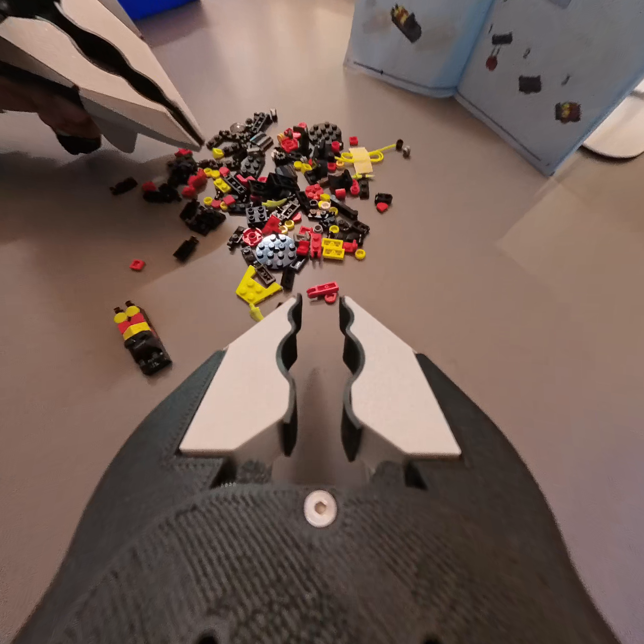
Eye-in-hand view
Operator: Is the spot at pixel (306, 157) out past 590 millimetres from the camera? Reply YES or NO.
Robot: NO
Operator: Please determine whether the spot at pixel (32, 494) is closer to the camera than the spot at pixel (351, 139). Reply YES or NO.
Robot: YES
Operator: What depth would a depth sensor at the camera report for the spot at pixel (158, 228)? Give it in millimeters.
Robot: approx. 223 millimetres
Operator: So how far away from us is the spot at pixel (363, 303) in this picture? Give it in millimeters.
Robot: approx. 194 millimetres
Operator: Can you estimate how far the spot at pixel (158, 228) is from the spot at pixel (351, 139)? Give it in millimeters.
Robot: approx. 193 millimetres
Operator: Please compute the straight-line distance between the spot at pixel (32, 494) and the spot at pixel (618, 31). Give it in millimeters.
Robot: approx. 451 millimetres
Operator: Find the depth of the spot at pixel (448, 279). Give it in millimeters.
Robot: approx. 200 millimetres
